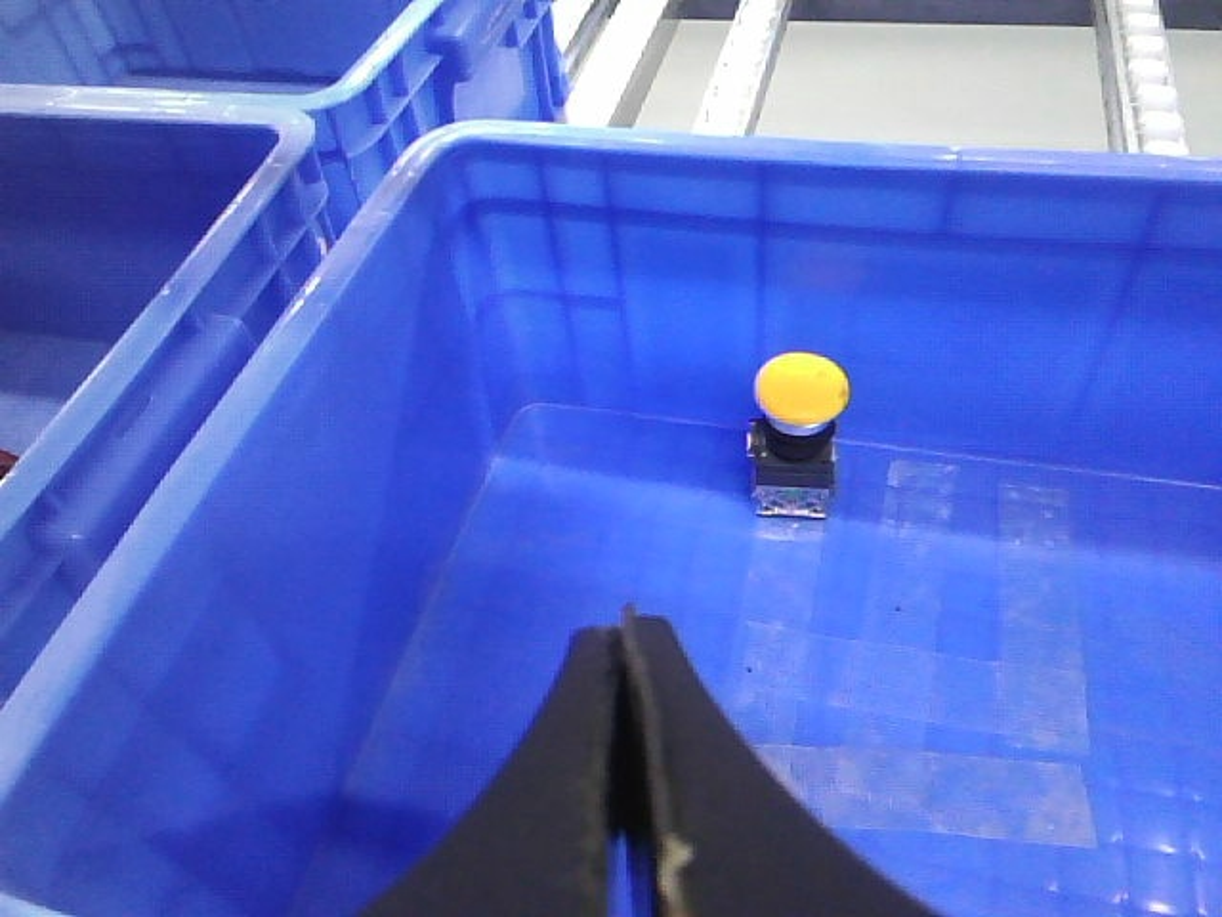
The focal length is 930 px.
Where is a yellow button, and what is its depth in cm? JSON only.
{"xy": [799, 386], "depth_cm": 37.1}
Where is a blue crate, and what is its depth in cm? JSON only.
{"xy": [478, 449], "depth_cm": 44.3}
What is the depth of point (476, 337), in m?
0.42
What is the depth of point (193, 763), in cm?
26.9
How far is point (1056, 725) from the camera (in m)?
0.35
